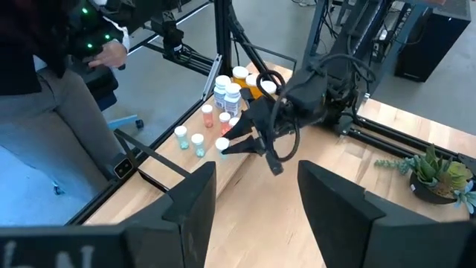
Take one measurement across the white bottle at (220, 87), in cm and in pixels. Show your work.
True size ≈ 8.8 cm
Edges: (216, 106), (224, 75)
Apparent size = √((224 - 216)² + (106 - 75)²) = 32 px
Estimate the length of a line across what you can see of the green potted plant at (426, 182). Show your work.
True size ≈ 10.1 cm
Edges: (418, 197), (442, 159)
Apparent size = √((442 - 418)² + (197 - 159)²) = 45 px
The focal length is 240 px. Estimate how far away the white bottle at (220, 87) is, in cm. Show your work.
Distance from the camera = focal length · true size / apparent size = 240 · 8.8 / 32 = 66.0 cm
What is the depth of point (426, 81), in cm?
217.6
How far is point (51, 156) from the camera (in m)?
0.808
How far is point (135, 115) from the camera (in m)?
1.791
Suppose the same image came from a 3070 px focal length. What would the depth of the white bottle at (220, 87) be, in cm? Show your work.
Distance from the camera = focal length · true size / apparent size = 3070 · 8.8 / 32 = 844.3 cm
